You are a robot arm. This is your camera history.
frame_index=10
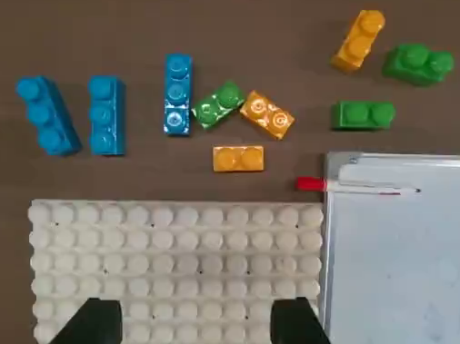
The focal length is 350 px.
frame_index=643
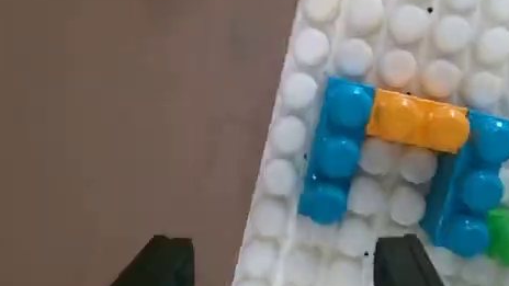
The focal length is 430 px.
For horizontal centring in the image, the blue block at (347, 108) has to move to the left.
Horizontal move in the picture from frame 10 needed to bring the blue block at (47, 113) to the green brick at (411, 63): right.
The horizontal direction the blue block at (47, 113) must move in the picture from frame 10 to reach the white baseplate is right.
